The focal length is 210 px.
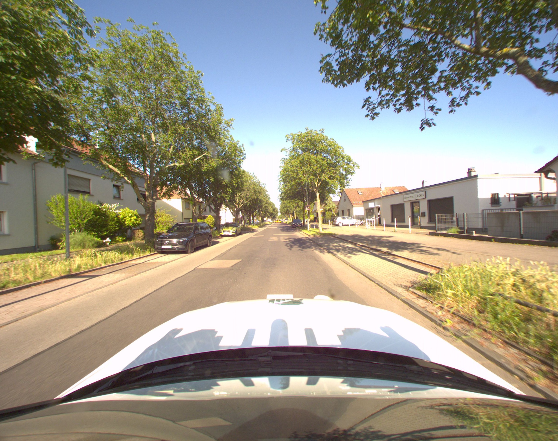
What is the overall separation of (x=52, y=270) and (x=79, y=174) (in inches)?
572

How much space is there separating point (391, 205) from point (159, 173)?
21.9m

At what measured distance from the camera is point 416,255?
7378mm

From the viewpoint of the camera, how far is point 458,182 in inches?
560

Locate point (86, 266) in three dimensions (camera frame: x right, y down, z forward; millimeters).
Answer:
(-7078, 1693, 7522)

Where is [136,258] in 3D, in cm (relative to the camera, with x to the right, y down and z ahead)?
(-687, 179, 978)

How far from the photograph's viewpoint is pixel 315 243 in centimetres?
1339

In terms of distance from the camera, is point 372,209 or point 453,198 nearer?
point 453,198

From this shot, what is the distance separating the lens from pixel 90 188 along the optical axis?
17.8 metres

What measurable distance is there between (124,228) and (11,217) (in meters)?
9.42

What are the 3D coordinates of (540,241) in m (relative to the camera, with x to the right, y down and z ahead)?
(9.25, 0.80, 7.49)

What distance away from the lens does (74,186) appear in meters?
16.5

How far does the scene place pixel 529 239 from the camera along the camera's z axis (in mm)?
7910

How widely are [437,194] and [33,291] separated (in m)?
21.5

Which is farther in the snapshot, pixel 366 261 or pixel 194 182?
pixel 194 182

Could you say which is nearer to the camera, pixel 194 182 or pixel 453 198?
pixel 453 198

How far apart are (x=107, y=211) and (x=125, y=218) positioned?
139cm

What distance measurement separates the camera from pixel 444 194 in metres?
15.5

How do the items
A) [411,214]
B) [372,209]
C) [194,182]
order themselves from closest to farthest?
1. [411,214]
2. [194,182]
3. [372,209]

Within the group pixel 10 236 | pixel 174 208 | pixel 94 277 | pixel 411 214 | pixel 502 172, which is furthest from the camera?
pixel 174 208

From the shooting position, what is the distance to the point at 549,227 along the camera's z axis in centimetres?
799

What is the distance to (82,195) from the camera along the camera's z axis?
16927 millimetres

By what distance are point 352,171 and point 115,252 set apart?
54.2ft
